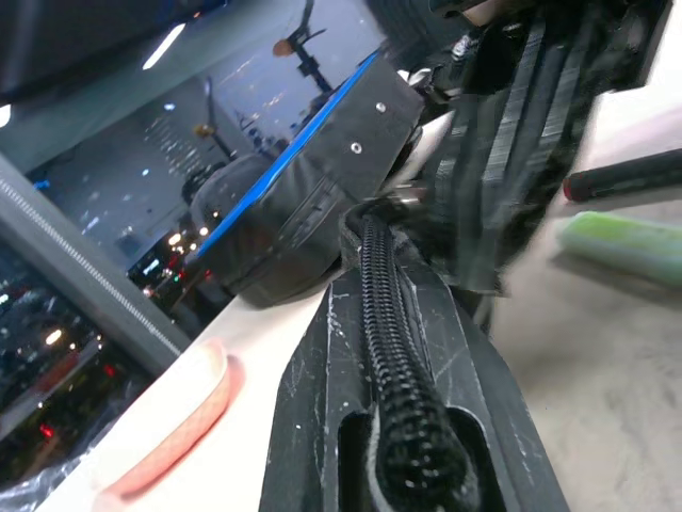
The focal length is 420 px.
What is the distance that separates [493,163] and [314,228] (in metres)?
0.324

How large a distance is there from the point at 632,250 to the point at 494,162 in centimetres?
13.8

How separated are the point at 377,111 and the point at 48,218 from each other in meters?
0.603

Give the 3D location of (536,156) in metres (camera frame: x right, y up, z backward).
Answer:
(0.042, 0.023, -0.091)

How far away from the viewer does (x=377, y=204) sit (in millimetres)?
103

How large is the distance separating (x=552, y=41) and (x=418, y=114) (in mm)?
495

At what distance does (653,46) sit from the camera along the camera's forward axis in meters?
0.117

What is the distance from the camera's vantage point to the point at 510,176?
3.63 inches

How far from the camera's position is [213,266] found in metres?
0.490

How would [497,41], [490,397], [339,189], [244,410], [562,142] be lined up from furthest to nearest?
[339,189]
[244,410]
[497,41]
[562,142]
[490,397]

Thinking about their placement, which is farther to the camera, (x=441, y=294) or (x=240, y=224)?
(x=240, y=224)

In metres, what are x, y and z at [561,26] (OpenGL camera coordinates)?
(0.057, 0.062, -0.109)

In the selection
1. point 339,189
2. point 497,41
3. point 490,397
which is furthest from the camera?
point 339,189

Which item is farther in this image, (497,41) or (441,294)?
(497,41)

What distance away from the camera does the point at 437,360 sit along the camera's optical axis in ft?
0.205

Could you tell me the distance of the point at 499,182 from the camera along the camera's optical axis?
0.304 ft

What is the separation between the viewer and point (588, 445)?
147mm

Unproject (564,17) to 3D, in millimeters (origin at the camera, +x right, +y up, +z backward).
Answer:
(58, 64, -109)

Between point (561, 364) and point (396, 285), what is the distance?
0.472 ft

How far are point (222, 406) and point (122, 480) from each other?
0.089 meters

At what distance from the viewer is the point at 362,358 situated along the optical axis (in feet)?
0.208

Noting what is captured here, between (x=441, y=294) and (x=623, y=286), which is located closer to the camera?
(x=441, y=294)

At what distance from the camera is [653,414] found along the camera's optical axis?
142mm
